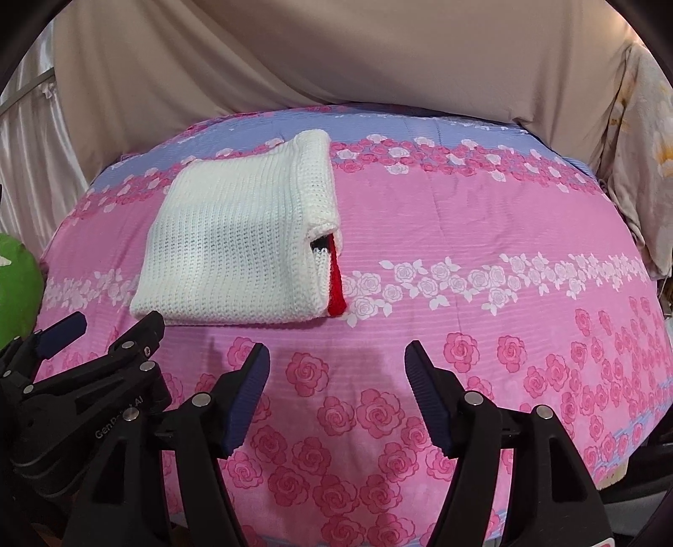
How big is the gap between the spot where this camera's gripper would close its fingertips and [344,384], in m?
0.083

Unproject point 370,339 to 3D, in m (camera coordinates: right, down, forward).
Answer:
(0.029, 0.050, 0.219)

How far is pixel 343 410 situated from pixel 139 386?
152 millimetres

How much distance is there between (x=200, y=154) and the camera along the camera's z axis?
43.9 cm

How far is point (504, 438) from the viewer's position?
6.1 cm

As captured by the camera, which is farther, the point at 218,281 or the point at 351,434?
the point at 218,281

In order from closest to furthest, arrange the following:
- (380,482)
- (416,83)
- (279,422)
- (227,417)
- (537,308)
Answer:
(227,417), (380,482), (279,422), (537,308), (416,83)

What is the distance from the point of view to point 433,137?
0.415 meters

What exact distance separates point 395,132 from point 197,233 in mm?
399

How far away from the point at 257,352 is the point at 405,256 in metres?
0.200

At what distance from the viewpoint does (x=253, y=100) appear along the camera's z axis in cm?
52.9

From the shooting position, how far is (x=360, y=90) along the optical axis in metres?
0.471

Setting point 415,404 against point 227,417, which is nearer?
point 227,417

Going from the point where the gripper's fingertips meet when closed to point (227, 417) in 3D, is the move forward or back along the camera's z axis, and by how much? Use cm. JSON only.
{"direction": "back", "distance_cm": 6.0}

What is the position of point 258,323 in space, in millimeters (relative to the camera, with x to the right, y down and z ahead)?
(-72, 39, 230)

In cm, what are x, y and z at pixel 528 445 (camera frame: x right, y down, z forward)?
(6.3, 5.4, 5.4)

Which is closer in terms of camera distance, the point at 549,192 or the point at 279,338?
the point at 279,338

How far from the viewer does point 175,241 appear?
0.222 meters

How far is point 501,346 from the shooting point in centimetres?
20.2

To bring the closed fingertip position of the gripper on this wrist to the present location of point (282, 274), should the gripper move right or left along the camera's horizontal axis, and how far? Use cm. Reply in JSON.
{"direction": "left", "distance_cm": 4.2}

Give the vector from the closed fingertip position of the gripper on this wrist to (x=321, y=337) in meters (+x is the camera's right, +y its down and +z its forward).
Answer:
(-0.014, 0.012, 0.092)

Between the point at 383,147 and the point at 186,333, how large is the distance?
1.316ft

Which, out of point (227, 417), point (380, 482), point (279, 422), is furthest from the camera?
point (279, 422)

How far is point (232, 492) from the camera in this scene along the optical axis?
5.62 inches

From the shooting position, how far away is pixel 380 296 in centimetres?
24.2

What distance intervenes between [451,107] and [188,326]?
64.3 centimetres

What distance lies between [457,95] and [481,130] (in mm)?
96
